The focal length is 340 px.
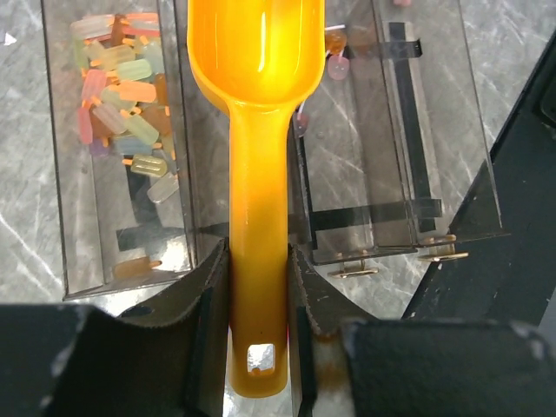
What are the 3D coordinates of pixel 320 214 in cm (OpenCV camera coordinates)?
(3.9, 0.3, 30.6)

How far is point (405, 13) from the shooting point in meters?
0.347

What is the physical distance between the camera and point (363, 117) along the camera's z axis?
32.5cm

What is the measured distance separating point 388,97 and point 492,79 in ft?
0.404

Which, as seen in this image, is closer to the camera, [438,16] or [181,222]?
[181,222]

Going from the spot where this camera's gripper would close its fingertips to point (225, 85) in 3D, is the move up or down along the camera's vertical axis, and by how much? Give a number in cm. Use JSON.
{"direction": "up", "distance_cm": 7.2}

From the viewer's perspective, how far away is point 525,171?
347mm

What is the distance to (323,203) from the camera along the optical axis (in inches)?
12.12

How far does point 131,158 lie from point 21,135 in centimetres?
8.8

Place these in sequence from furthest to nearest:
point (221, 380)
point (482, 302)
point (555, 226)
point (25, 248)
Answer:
1. point (555, 226)
2. point (482, 302)
3. point (25, 248)
4. point (221, 380)

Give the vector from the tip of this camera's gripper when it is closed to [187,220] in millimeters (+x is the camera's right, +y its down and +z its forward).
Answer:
(-69, -10, 137)

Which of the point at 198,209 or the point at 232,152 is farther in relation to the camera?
the point at 198,209

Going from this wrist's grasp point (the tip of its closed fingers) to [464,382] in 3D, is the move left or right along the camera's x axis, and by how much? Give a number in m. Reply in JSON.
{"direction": "right", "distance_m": 0.023}

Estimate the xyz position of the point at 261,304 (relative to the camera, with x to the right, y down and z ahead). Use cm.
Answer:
(-0.6, 3.4, 12.3)

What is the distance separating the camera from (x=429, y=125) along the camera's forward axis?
0.336 meters

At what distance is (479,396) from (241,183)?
10.6 centimetres

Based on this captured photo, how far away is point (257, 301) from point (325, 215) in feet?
0.634

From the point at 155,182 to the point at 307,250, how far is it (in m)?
0.143

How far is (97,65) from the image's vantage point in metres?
0.277

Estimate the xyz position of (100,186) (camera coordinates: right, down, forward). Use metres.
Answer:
(-0.145, -0.020, 0.278)

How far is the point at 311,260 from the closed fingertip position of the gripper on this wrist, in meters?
0.157

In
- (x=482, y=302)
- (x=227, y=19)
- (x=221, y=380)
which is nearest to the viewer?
(x=221, y=380)

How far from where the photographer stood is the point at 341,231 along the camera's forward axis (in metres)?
0.307

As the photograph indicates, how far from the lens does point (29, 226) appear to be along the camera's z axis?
0.873 ft

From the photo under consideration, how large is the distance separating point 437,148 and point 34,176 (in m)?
0.361

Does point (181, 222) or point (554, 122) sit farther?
point (554, 122)

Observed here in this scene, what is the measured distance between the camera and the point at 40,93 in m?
0.279
